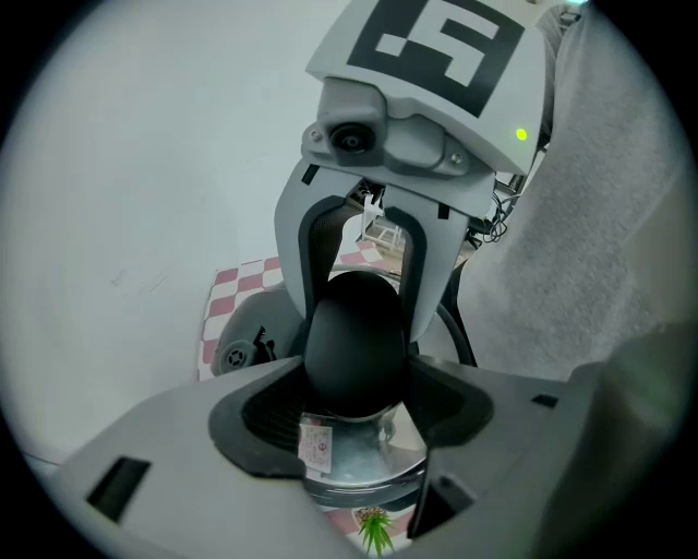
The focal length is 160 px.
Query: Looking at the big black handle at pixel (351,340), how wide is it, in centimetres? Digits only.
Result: 5.5
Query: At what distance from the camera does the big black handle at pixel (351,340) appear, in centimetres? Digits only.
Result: 8.6
